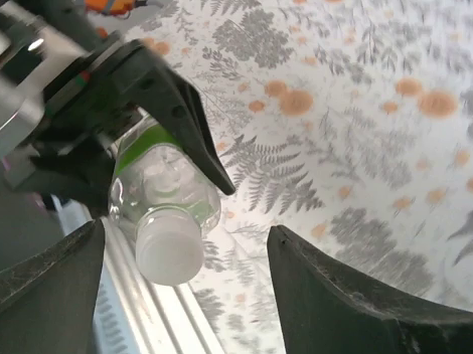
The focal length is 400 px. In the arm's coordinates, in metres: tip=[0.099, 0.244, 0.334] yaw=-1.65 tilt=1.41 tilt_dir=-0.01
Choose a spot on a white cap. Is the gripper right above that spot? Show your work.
White cap: at (169, 248)
Where the gripper would land: (295, 347)
Gap right in the picture ≈ -0.018 m
Gap up in the picture ≈ 0.006 m
Picture right, in the arm's axes = (cos(yaw), sin(yaw)) = (cos(-1.65), sin(-1.65)) = (-0.079, -0.997)
Picture up, in the arm's axes = (-sin(yaw), cos(yaw)) = (0.997, -0.079)
Move = gap right · picture right + gap up · picture up = -0.018 · (-0.079, -0.997) + 0.006 · (0.997, -0.079) = (0.007, 0.017) m
New position = tip + move = (0.099, 0.244) + (0.007, 0.017) = (0.106, 0.261) m
Length of the move = √(0.007² + 0.017²) = 0.018 m
Lined up (within 0.02 m)? 0.018 < 0.02, so yes
